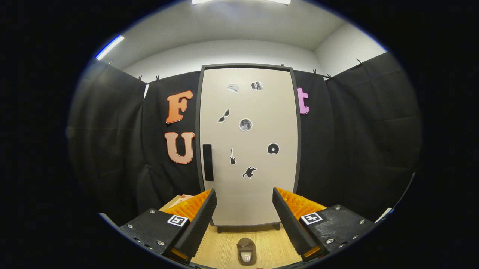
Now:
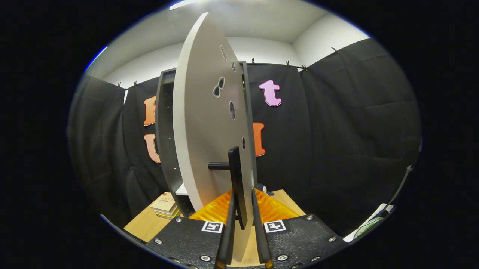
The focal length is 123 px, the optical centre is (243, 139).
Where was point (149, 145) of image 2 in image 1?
[170, 143]
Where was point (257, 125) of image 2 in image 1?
hidden
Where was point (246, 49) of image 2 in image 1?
[271, 54]
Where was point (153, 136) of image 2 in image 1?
[176, 134]
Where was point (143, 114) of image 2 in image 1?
[166, 111]
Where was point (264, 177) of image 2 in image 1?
hidden
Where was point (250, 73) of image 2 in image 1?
hidden
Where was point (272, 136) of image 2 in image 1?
hidden
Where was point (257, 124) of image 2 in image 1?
hidden
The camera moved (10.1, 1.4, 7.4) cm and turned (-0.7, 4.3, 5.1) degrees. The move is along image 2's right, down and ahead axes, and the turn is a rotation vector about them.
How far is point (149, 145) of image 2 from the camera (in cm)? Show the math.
Match in image 1: (170, 143)
Lens distortion: too large to triangulate
Depth by eye ≈ 80.4 cm
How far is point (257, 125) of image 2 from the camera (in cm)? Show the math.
Match in image 1: hidden, so can't triangulate
Depth by eye ≈ 106.9 cm
